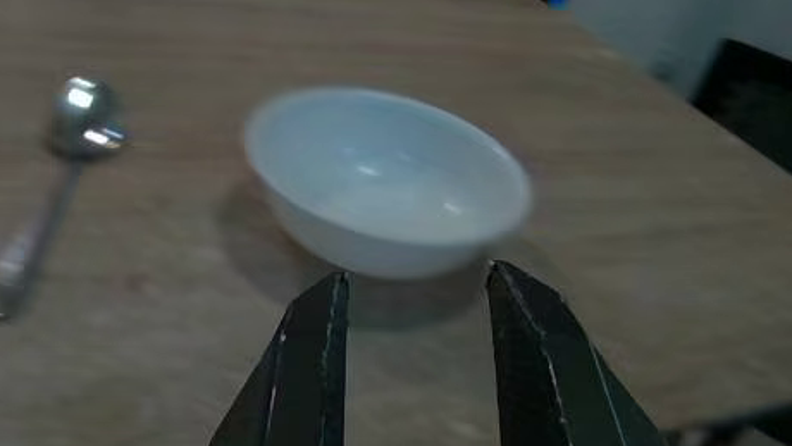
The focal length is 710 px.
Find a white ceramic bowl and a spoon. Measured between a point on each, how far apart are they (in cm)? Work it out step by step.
White ceramic bowl: pixel (383, 185), depth ≈ 39.9 cm
Spoon: pixel (85, 133), depth ≈ 37.4 cm
Gap across the image ≈ 15.9 cm
Depth gap = 39.9 - 37.4 = 2.5 cm
Straight-line distance = sqrt(gap across the image^2 + depth gap^2) = sqrt(15.9^2 + 2.5^2) = 16.1 cm
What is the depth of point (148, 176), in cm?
37.0
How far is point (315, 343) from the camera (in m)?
0.087
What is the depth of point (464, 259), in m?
0.327
